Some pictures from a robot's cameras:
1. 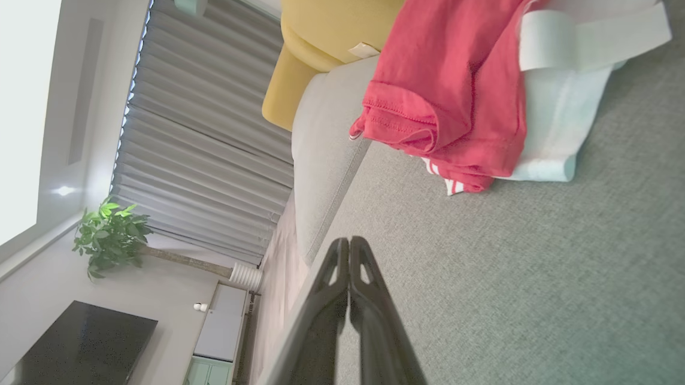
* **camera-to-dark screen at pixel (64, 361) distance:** 6.5 ft
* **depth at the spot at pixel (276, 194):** 13.4 ft
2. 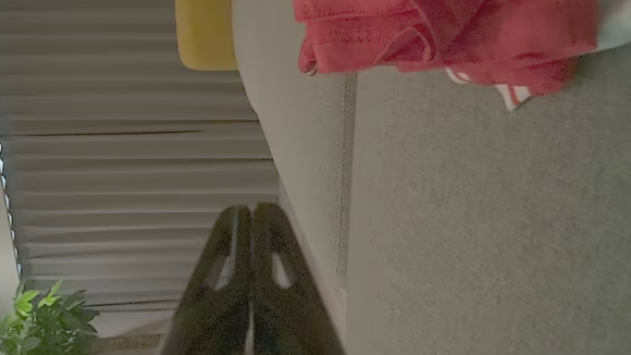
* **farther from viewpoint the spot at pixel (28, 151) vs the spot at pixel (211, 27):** The spot at pixel (28, 151)
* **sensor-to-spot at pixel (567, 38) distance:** 0.5 ft
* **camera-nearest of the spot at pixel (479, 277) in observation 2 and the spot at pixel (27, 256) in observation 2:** The spot at pixel (479, 277) in observation 2
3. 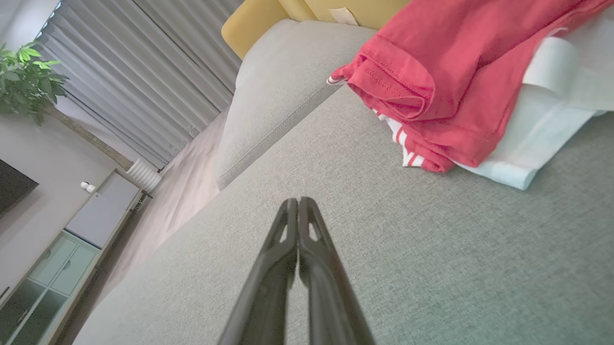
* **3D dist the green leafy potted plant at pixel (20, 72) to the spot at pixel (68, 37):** 2.9 ft
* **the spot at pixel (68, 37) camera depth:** 10.3 ft
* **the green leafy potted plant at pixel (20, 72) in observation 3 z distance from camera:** 8.2 ft
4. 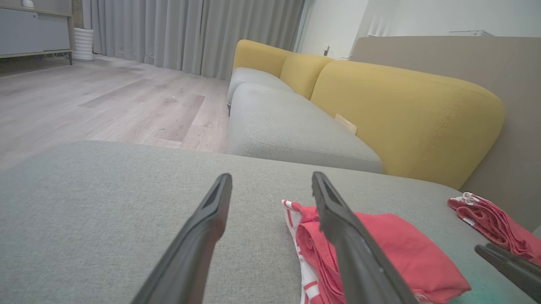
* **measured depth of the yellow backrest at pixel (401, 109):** 2.6 ft
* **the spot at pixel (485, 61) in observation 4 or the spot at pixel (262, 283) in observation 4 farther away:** The spot at pixel (485, 61) in observation 4
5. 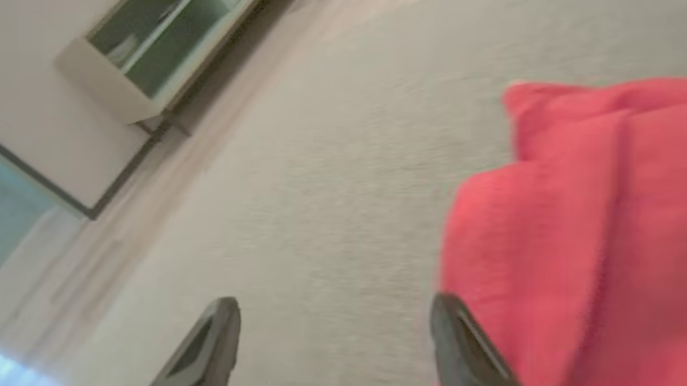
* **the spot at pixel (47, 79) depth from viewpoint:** 6.2 ft
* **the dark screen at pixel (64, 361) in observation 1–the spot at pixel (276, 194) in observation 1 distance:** 8.8 ft
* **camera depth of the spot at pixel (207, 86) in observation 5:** 7.5 ft
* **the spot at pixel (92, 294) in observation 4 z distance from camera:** 0.5 ft
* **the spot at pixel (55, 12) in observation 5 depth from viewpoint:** 6.3 ft
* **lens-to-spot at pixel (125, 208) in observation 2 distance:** 13.3 ft
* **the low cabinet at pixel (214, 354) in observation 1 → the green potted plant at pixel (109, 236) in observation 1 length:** 5.8 ft
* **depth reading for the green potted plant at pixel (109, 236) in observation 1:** 9.8 ft
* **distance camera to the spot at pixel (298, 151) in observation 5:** 1.1 ft
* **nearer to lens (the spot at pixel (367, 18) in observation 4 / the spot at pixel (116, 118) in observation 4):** The spot at pixel (116, 118) in observation 4
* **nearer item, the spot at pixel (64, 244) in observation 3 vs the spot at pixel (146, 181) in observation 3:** The spot at pixel (64, 244) in observation 3
